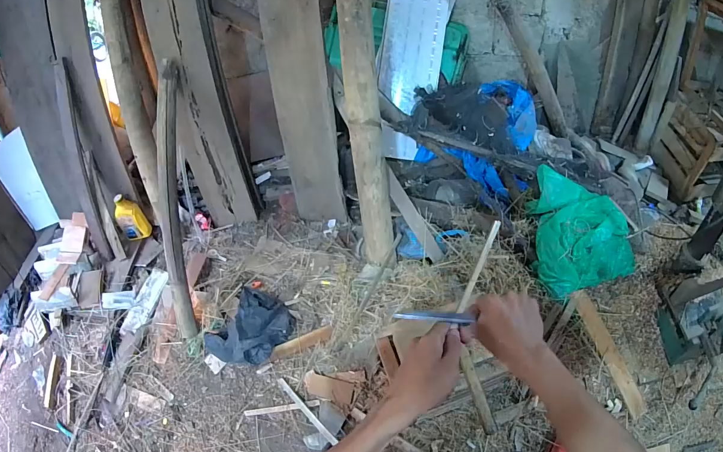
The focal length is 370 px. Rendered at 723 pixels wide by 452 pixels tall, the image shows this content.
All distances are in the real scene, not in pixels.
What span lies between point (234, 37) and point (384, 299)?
115.3 cm

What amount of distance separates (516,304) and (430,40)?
1063 mm

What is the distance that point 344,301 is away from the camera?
38.68 inches

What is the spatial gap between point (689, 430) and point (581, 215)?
0.72 m

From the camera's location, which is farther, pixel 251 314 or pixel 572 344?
pixel 251 314

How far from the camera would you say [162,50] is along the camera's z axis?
0.88 metres

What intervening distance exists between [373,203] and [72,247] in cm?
113.4

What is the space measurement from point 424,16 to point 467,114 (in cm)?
41.1

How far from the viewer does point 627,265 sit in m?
0.83

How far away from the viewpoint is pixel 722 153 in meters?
0.86

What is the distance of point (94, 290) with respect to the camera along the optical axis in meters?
1.04

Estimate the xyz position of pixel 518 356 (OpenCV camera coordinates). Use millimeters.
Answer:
(169, 145, 361)

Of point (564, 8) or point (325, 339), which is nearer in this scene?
point (325, 339)

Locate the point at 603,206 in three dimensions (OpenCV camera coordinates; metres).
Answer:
(0.674, -0.057, 0.873)

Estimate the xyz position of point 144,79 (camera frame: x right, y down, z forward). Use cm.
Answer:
(-88.3, -57.3, 120.5)

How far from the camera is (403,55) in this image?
3.877ft

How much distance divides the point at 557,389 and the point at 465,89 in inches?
38.79

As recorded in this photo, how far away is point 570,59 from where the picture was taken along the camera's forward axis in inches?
47.15

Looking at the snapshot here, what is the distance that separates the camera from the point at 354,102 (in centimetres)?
85.6

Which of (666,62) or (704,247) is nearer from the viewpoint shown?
(704,247)

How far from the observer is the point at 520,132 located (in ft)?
3.81
